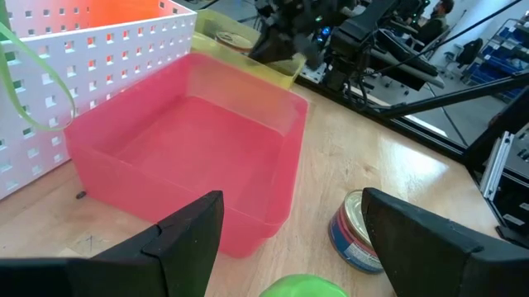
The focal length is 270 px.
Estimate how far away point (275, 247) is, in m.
0.265
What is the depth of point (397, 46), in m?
1.000
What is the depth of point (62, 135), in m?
0.235
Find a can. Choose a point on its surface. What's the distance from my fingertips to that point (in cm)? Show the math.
Where the fingertips would meet: at (291, 198), depth ≈ 11.0 cm
Can: at (357, 231), depth ≈ 26.3 cm
Forward = object depth - fingertip depth = 26.3 - 11.0 = 15.3 cm
Right of the fingertips ≈ 7.9 cm
Down from the fingertips ≈ 6.0 cm
Straight-line distance = sqrt(forward^2 + right^2 + down^2) = sqrt(15.3^2 + 7.9^2 + 6.0^2) = 18.2 cm
